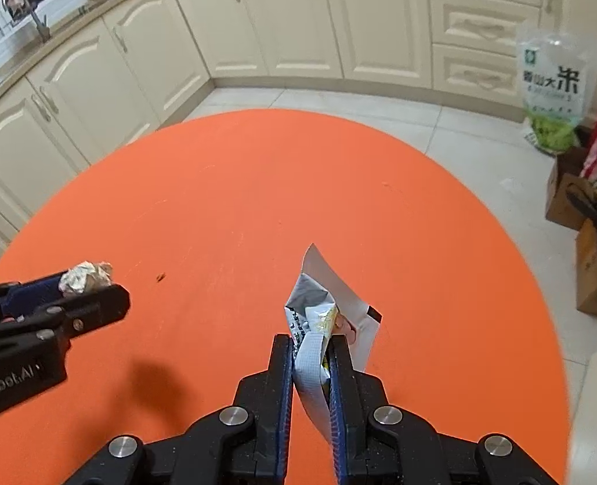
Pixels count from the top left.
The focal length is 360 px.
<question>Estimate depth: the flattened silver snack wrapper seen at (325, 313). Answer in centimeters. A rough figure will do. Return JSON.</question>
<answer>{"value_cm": 12}</answer>
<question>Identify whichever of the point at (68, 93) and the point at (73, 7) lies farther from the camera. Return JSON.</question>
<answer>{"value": "point at (73, 7)"}</answer>
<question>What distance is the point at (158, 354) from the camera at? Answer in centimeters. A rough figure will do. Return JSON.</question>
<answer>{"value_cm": 20}</answer>
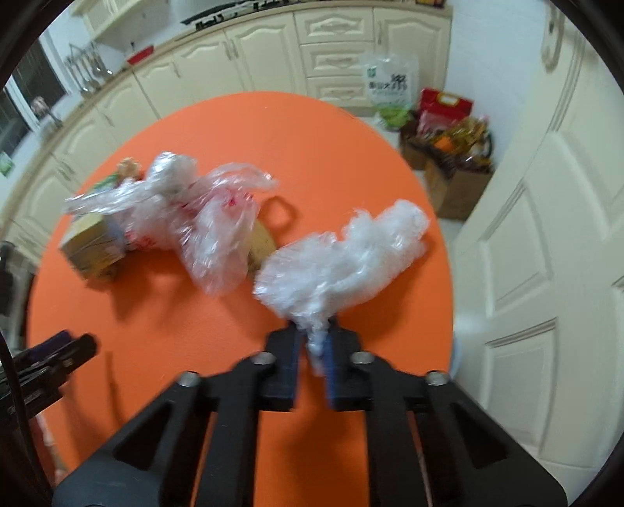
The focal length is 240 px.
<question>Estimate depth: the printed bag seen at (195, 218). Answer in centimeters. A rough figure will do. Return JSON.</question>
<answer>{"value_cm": 13}</answer>
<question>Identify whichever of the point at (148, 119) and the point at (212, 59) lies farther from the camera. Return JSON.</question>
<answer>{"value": "point at (148, 119)"}</answer>
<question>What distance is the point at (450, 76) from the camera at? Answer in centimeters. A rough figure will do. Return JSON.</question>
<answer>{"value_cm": 87}</answer>
